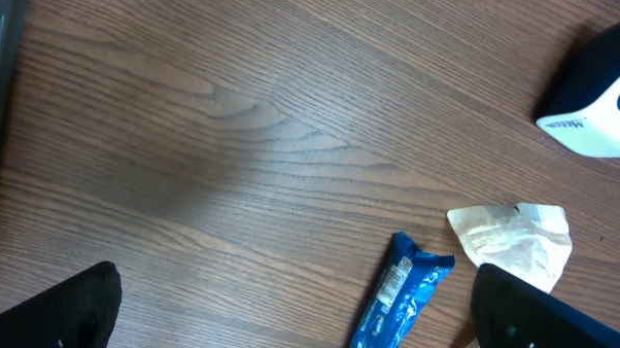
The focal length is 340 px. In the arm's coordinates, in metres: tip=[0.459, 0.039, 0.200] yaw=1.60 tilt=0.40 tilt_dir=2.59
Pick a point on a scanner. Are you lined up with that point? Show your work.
Scanner: at (589, 100)
Going straight down, the gripper lands at: (238, 172)
Offset right in the picture ≈ 0.311 m
Offset up in the picture ≈ 0.067 m
Picture right, in the arm's axes = (cos(yaw), sin(yaw)) = (cos(1.60), sin(1.60)) = (-0.029, 1.000)
Picture up, in the arm's axes = (-sin(yaw), cos(yaw)) = (-1.000, -0.029)
Move = offset right * picture right + offset up * picture up = 0.311 * (-0.029, 1.000) + 0.067 * (-1.000, -0.029) = (-0.076, 0.309) m
New position = tip + move = (0.459, 0.039) + (-0.076, 0.309) = (0.383, 0.348) m
Distance to move = sqrt((-0.076)^2 + 0.309^2) = 0.318 m
Lined up (within 0.02 m)? 0.318 >= 0.02, so no
